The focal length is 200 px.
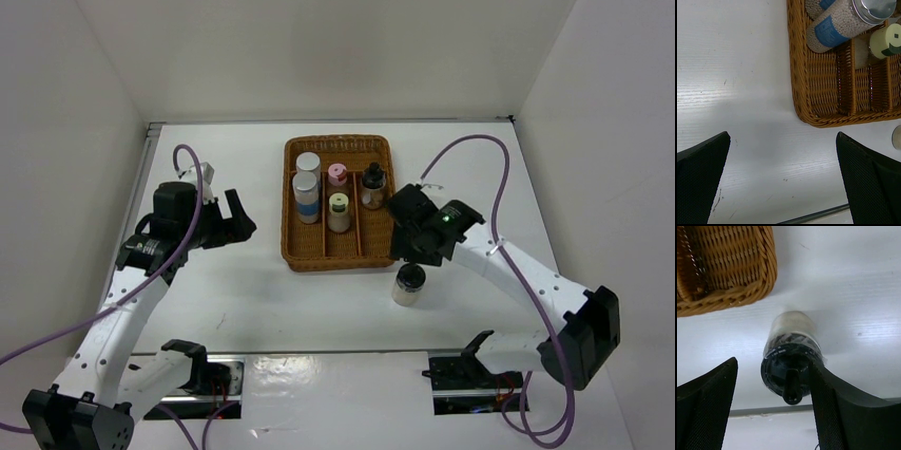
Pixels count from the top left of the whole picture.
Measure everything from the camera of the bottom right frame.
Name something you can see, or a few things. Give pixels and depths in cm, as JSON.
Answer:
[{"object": "bottle", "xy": [791, 349], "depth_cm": 17.8}]

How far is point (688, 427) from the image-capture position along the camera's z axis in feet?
0.23

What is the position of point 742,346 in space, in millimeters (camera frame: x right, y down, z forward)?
(-71, 13, 297)

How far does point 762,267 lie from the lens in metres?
0.20

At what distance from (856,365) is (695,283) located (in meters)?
0.25

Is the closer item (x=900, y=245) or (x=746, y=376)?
(x=900, y=245)

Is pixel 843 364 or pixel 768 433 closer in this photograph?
pixel 843 364

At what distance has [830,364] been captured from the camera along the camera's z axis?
30.5 centimetres

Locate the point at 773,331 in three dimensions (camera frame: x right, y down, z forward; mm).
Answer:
(-18, -8, 232)

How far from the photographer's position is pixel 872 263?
249 mm

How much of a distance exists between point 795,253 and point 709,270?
0.11 m

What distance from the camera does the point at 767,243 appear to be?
187mm

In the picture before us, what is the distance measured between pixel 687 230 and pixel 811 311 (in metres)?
0.18

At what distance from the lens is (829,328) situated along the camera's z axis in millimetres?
283

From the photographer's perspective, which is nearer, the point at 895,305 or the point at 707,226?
the point at 707,226

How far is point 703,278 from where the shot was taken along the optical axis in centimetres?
24.8

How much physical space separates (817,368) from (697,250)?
0.722 feet

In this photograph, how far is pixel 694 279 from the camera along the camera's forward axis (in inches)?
9.03
